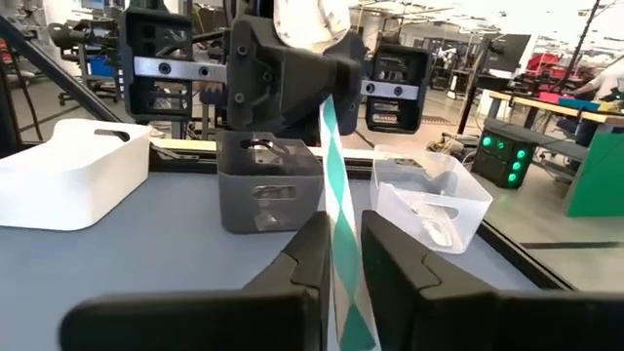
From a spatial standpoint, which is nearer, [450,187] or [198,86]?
[198,86]

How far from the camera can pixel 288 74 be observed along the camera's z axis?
0.147 m

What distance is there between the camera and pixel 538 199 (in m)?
2.937

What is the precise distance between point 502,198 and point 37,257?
127.66 inches

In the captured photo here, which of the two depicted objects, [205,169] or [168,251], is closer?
[168,251]

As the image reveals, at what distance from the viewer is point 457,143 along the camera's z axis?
3661 mm

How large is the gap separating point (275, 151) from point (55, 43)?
416.8 cm

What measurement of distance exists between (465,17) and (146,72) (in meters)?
5.123

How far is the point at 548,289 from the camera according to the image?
36.0 cm

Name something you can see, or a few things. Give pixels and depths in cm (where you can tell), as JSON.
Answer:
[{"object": "teal-and-white striped handle", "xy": [335, 175]}, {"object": "dark grey box", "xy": [268, 190], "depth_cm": 38.0}]

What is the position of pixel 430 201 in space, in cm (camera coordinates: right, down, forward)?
(14.4, 3.3, 38.7)

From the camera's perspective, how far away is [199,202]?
0.468 metres

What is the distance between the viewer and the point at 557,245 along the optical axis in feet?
7.255

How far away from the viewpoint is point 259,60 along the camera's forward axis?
0.166m

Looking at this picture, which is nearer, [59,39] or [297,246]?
[297,246]

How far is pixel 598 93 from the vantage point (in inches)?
106.50

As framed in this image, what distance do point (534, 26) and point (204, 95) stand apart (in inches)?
199.98

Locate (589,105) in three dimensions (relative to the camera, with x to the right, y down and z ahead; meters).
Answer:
(2.198, -0.543, 2.499)
